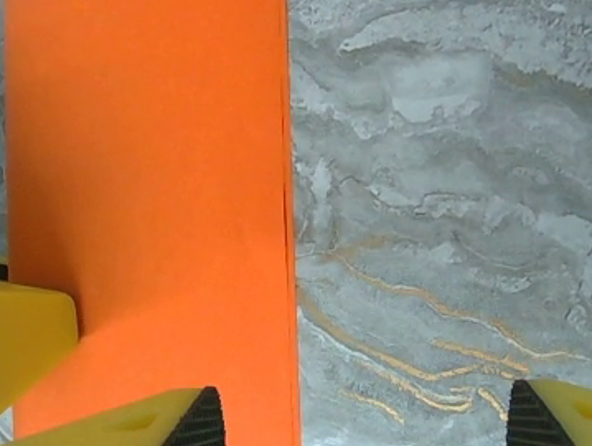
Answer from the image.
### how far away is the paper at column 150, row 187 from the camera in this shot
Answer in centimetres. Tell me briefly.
18.1 centimeters from the camera.

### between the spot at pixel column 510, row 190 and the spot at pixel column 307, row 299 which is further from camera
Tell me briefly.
Farther: the spot at pixel column 307, row 299

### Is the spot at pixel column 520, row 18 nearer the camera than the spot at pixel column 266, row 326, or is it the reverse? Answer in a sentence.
The spot at pixel column 520, row 18 is nearer the lens.

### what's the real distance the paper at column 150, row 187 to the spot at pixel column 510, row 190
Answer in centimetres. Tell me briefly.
About 9.7 centimeters.

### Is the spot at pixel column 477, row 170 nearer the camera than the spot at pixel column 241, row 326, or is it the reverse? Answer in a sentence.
That's the spot at pixel column 477, row 170.

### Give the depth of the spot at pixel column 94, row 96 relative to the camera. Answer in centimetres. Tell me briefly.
18.5 centimeters.

